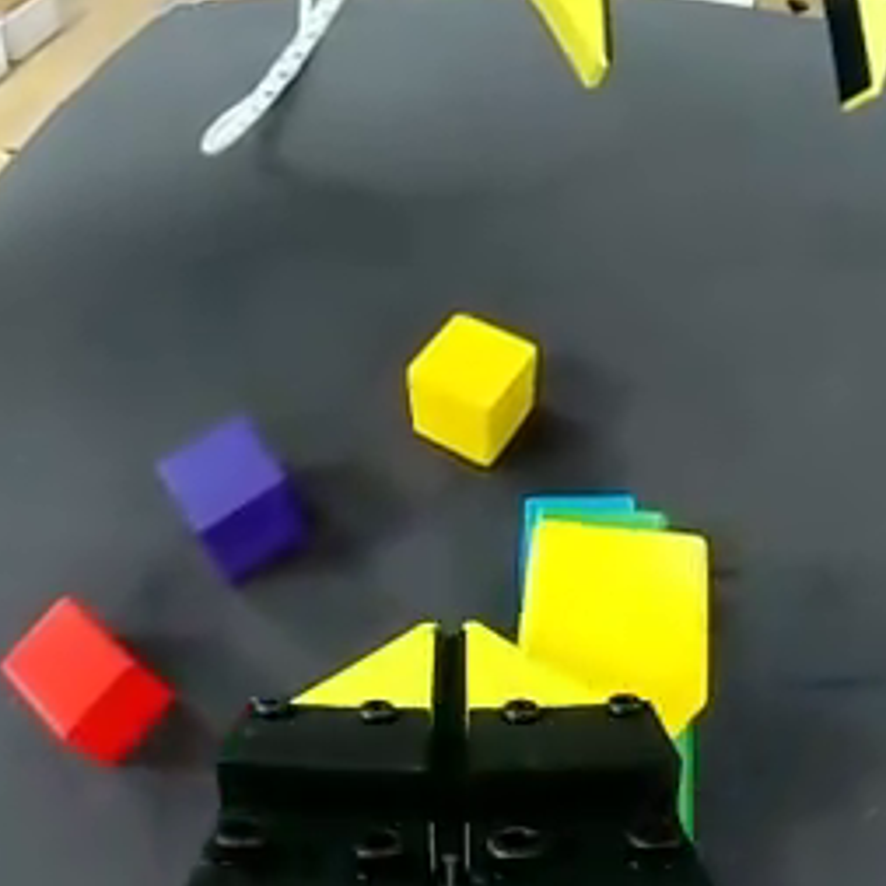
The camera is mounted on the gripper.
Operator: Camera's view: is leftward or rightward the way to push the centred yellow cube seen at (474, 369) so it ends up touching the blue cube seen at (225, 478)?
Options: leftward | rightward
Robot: leftward
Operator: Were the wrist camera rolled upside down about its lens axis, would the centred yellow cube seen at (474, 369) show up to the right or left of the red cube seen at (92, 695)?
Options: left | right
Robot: left
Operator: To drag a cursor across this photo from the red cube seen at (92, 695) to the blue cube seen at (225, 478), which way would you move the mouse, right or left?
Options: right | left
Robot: right
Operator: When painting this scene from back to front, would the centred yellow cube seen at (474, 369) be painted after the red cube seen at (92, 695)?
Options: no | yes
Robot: no
